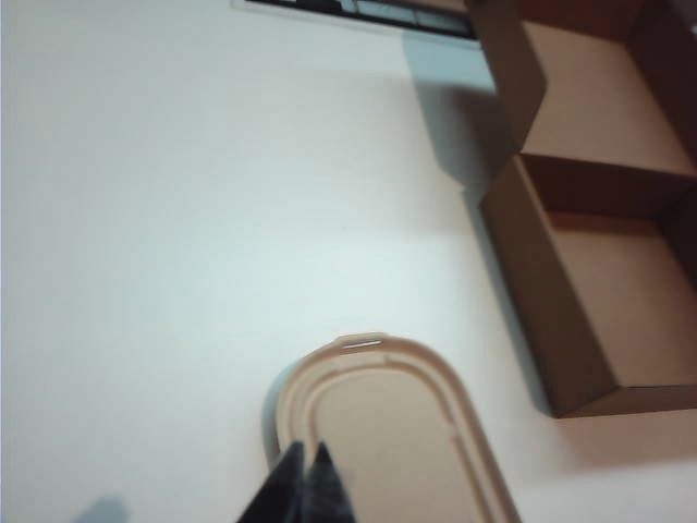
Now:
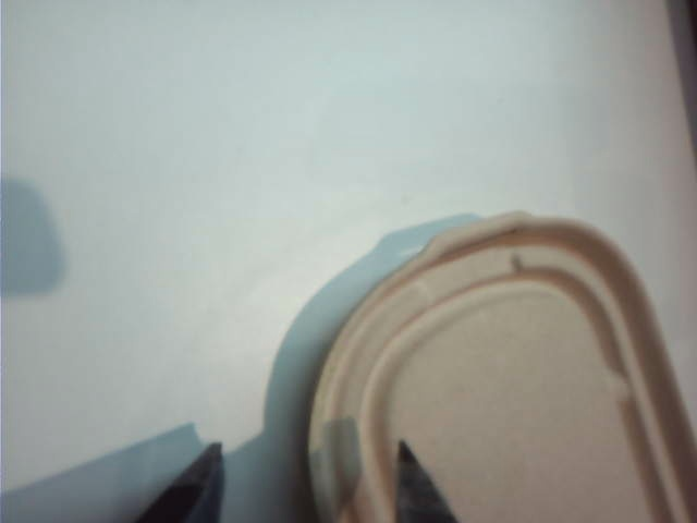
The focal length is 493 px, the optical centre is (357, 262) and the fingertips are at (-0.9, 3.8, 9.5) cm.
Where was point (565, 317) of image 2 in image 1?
[417, 389]
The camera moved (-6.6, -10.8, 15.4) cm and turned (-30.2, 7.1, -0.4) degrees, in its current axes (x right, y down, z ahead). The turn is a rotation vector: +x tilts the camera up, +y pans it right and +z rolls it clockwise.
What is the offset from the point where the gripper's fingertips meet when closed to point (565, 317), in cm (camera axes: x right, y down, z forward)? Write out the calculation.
Match in image 1: (417, 389)
Lens distortion: small
Corrected for the turn = (417, 389) rotated by (30.2, -7.1, 0.4) degrees = (354, 123)
Shift in x = 354 - 565 = -211 px
Pixels from centre = 354 - 357 = -3 px
Depth = (focal length * move right - pixels from centre * move ahead) / shift = (493 * (-6.6) - (-3) * 15.4) / (-211) = (-3253.8 - (-46.2)) / (-211) = -3207.6 / (-211) = 15.2 cm
Right of the camera = (x - centre x) * depth / focal length = (565 - 357) * 15.2 / 493 = 6.4 cm
Down from the camera = (y - centre y) * depth / focal length = (317 - 262) * 15.2 / 493 = 1.7 cm
From the fingertips = (right, down, depth) - fingertips = (6.4, 1.7, 15.2) - (-0.9, 3.8, 9.5) = (7.3, -2.1, 5.7) cm
Would the fingertips close on that exact spot? no
